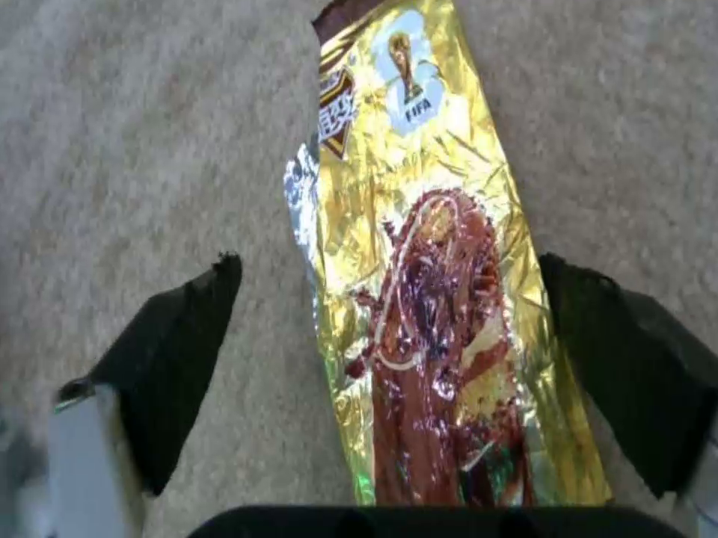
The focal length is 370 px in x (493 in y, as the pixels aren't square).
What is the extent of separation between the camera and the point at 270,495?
132 millimetres

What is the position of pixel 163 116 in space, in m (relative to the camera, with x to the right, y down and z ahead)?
(-0.098, -0.058, 0.180)

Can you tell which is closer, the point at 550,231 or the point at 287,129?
the point at 550,231

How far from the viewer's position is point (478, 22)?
0.444ft

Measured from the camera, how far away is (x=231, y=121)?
0.165 metres

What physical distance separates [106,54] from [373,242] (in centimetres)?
18.8

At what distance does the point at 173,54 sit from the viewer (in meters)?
0.184

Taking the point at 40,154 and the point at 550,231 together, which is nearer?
the point at 550,231

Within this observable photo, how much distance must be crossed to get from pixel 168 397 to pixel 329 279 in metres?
0.055

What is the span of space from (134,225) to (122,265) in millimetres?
15

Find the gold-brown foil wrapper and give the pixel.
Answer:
[426, 299]

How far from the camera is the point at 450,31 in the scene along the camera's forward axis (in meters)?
0.129

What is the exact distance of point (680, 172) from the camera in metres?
0.106

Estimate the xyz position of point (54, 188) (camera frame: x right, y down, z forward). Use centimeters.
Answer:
(-16.8, -3.4, 19.8)

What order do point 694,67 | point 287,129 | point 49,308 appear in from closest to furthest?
point 694,67, point 287,129, point 49,308

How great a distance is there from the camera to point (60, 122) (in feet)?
0.675

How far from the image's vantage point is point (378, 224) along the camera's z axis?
0.119 meters
